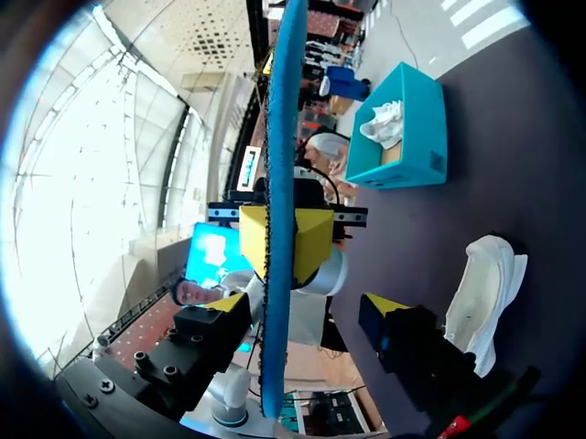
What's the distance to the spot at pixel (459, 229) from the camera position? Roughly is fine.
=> Roughly 12in.
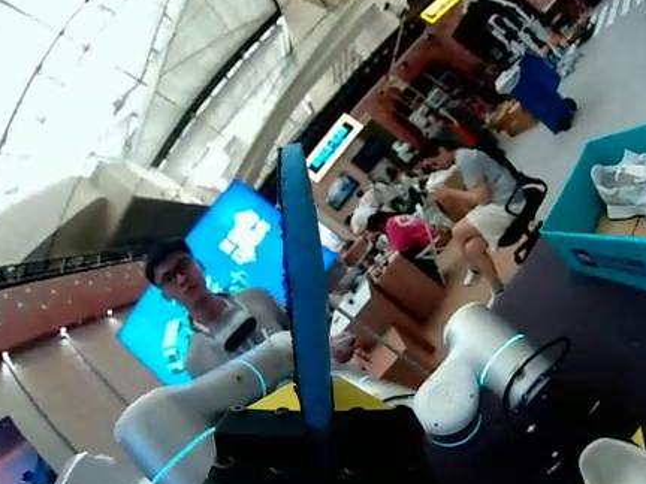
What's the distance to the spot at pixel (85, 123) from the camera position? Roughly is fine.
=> Roughly 125in.
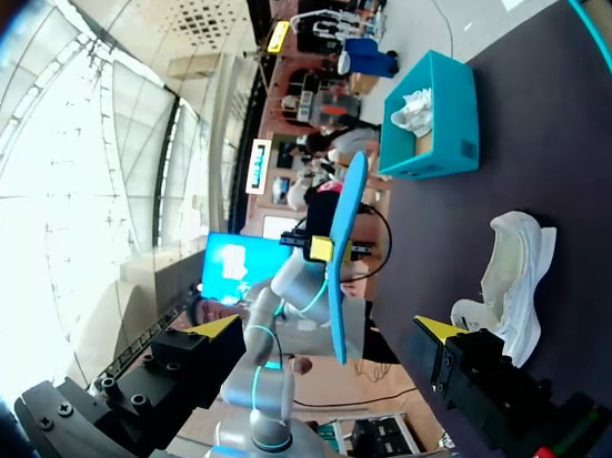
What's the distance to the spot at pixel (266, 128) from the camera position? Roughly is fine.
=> Roughly 259in.
